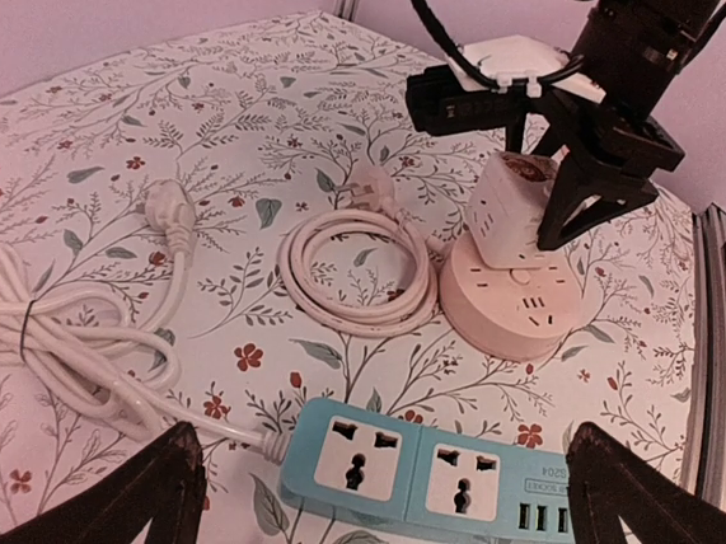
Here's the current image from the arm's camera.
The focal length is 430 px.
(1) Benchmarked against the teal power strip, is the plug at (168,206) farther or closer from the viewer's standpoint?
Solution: farther
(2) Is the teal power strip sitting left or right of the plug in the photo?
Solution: right
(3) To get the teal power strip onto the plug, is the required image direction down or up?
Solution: up
